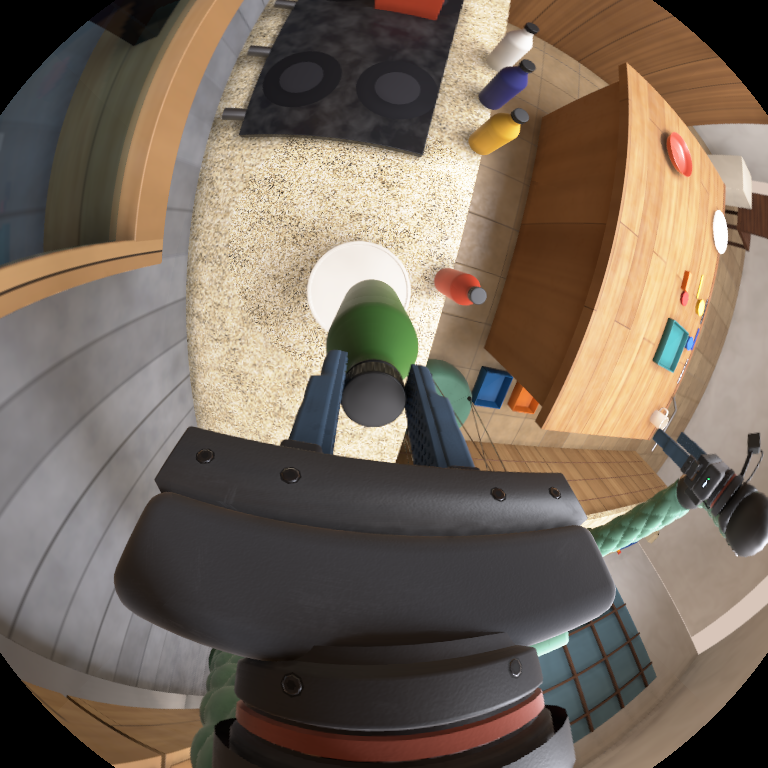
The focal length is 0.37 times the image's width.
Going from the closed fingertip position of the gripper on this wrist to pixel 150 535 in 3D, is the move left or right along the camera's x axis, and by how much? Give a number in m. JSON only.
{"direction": "left", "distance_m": 0.038}

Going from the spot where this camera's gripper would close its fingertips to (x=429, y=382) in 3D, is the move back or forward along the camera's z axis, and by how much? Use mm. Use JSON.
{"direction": "back", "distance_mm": 18}

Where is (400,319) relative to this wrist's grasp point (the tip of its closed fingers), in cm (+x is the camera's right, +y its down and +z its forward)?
(1.6, -3.8, 3.7)

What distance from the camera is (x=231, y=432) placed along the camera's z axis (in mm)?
858

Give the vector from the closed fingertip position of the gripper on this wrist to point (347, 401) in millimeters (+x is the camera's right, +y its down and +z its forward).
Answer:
(-14, 15, -11)

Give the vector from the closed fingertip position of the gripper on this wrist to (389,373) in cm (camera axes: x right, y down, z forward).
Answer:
(0.7, 0.1, -1.5)

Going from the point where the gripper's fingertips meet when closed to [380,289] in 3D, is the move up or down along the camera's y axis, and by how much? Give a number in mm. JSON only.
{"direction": "up", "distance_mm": 82}

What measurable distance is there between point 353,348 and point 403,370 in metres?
0.04

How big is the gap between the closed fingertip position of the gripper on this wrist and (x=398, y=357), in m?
0.03

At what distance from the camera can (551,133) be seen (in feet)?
3.21

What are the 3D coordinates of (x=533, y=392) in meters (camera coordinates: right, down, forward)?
(0.705, 0.040, 1.204)

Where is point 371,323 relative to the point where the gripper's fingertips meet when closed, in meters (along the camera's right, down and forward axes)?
(-0.004, -0.033, 0.026)

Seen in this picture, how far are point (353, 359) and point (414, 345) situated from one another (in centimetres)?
5.1

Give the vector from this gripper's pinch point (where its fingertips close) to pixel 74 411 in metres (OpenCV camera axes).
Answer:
(-0.530, 0.053, 0.120)

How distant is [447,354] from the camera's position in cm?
177.6

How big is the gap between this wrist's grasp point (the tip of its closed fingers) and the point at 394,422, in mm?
738

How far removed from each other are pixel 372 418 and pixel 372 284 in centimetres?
17.6

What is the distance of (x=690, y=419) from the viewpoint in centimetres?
252.2

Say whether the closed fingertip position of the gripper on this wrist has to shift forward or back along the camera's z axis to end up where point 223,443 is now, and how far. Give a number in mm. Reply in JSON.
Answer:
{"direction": "back", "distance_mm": 94}

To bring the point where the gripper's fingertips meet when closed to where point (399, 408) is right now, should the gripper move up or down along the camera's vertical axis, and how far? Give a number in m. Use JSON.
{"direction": "down", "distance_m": 0.018}
